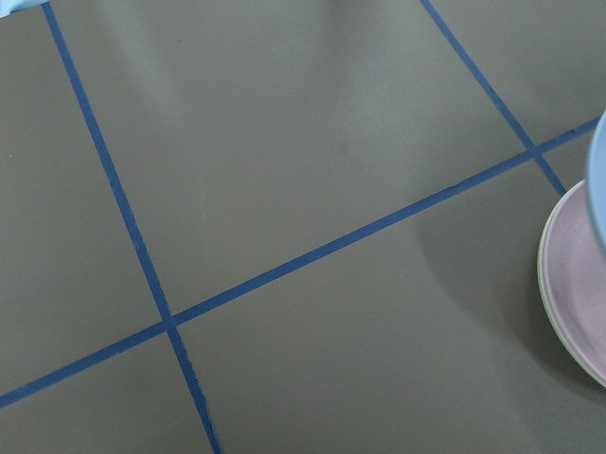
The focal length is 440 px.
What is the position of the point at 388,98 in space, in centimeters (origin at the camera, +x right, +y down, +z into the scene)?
(9.2, -14.1, 47.6)

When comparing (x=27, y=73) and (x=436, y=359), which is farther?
(x=27, y=73)

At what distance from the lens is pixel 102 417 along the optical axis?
14.73 inches

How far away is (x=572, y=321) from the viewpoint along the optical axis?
39.7cm

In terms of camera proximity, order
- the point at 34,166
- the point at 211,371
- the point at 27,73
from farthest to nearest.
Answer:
the point at 27,73 > the point at 34,166 > the point at 211,371

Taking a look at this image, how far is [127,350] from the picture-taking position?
0.391m

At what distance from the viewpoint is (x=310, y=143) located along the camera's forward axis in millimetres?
458

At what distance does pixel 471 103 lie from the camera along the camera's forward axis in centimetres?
47.6

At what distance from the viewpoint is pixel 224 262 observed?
0.418m

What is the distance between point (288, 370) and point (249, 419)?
5.2 cm

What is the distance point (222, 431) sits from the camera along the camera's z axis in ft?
1.225

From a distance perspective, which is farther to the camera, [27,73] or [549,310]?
[27,73]

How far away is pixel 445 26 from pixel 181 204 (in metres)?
0.361

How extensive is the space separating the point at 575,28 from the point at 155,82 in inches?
19.02

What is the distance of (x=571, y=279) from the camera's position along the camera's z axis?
0.411 meters

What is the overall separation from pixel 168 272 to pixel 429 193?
0.267m

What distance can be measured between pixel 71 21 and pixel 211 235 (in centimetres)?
30.8

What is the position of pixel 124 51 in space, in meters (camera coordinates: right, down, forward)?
(-0.198, -0.197, 0.487)

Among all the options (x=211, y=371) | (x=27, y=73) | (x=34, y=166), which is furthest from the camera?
(x=27, y=73)

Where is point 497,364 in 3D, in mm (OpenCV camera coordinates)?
(174, 121, 395)

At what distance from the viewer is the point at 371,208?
437 millimetres

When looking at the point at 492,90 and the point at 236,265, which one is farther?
the point at 492,90

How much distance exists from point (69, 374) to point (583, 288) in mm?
472
